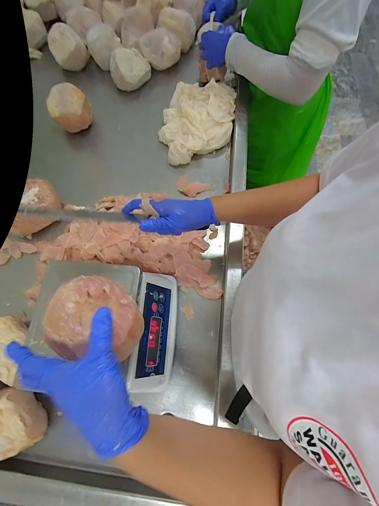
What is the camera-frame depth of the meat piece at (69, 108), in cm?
70.6
